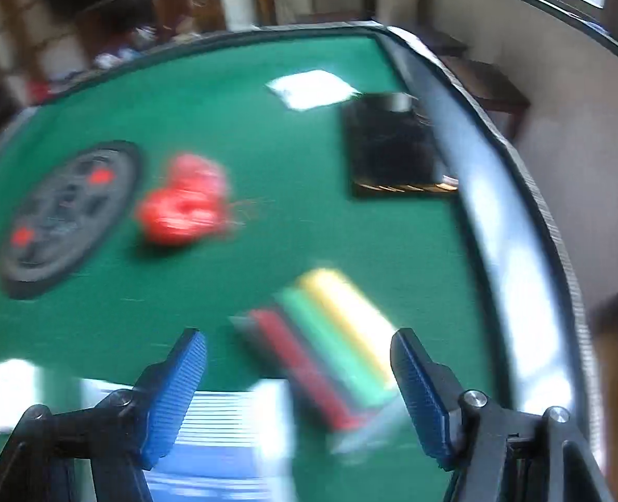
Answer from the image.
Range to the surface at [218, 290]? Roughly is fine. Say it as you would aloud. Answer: two hundred eighteen millimetres
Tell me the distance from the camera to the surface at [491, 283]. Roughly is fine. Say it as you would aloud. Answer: one hundred ninety-eight millimetres
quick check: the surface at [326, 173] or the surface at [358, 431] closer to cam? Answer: the surface at [358, 431]
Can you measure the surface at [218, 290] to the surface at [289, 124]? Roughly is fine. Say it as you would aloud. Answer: two hundred four millimetres
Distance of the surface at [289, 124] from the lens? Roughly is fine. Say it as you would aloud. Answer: three hundred twenty-nine millimetres
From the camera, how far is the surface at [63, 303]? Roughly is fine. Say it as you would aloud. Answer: two hundred eighteen millimetres
